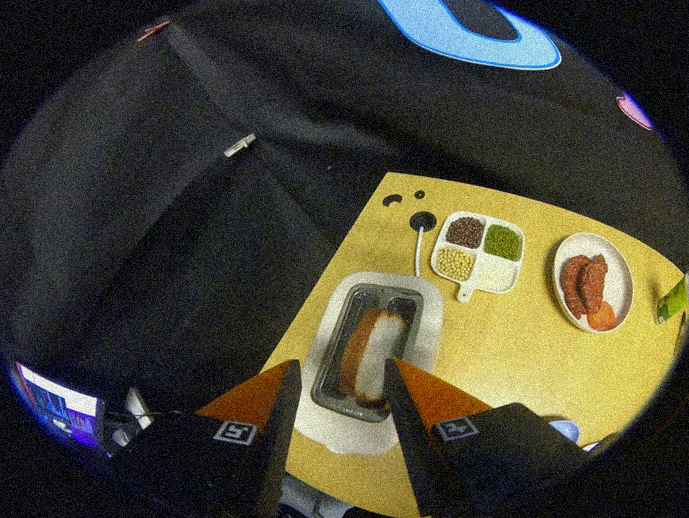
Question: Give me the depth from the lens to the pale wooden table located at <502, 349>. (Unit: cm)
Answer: 30.0 centimeters

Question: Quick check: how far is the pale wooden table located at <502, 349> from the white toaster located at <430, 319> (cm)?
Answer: 20.2 centimeters

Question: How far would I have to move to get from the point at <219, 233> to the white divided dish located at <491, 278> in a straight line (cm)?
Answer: 74.1 centimeters

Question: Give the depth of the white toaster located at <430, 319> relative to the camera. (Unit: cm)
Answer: 22.1 centimeters

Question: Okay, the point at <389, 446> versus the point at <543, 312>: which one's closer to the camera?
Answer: the point at <389, 446>

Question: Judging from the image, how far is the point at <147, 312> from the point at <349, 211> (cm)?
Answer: 84.2 centimeters

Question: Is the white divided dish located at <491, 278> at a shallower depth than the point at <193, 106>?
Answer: yes

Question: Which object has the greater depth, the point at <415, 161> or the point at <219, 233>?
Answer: the point at <219, 233>

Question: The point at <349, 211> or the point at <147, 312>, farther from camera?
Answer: the point at <349, 211>

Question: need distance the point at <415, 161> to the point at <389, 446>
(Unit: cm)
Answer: 64.7 centimeters

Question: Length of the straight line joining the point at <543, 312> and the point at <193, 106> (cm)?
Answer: 102.2 centimeters

